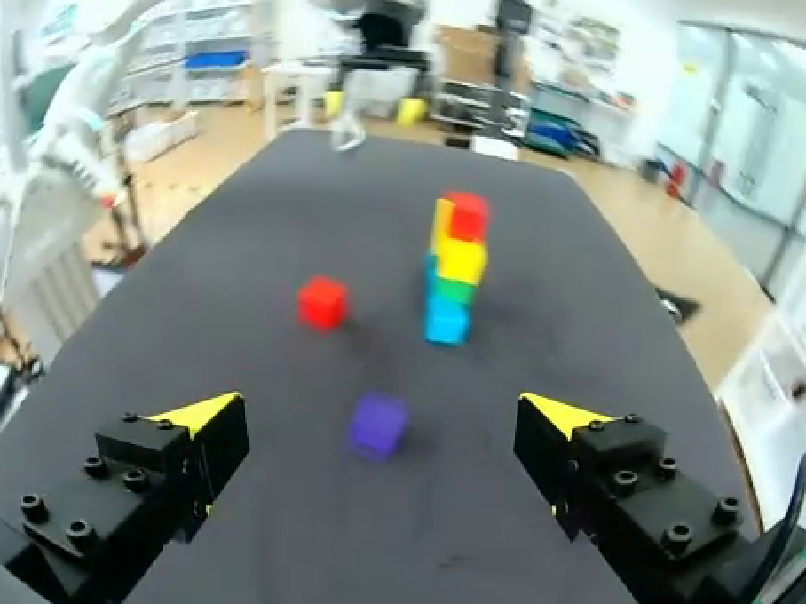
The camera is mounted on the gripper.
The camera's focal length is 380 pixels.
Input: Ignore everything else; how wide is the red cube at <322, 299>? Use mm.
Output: 41 mm
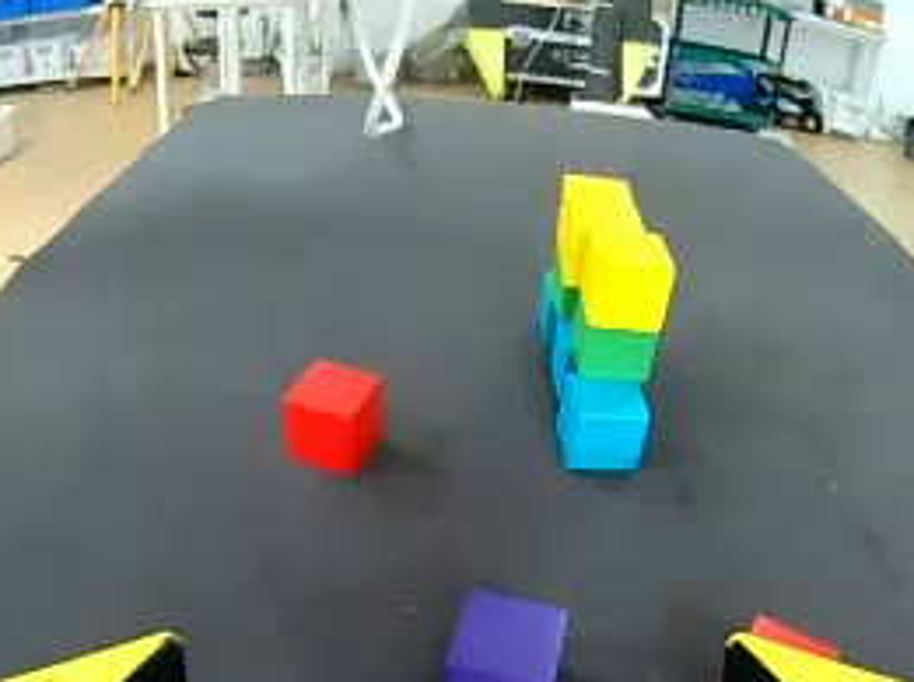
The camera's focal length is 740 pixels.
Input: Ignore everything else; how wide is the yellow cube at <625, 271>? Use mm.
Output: 34 mm
